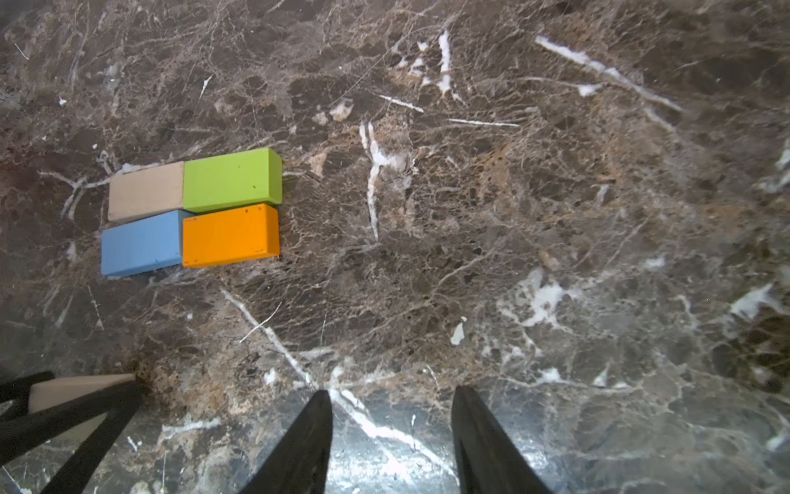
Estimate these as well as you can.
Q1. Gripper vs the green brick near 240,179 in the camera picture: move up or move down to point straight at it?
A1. up

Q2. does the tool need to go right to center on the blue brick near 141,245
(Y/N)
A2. N.

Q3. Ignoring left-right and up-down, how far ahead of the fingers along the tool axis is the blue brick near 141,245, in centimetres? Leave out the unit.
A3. 9.4

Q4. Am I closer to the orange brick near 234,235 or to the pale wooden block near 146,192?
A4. orange brick

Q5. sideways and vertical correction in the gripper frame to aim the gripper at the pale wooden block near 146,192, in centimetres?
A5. 16.4 left, then 3.5 up

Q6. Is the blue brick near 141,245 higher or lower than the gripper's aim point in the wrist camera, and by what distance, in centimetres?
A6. 0.9 up

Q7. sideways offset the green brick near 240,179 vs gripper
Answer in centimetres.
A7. 9.6 left

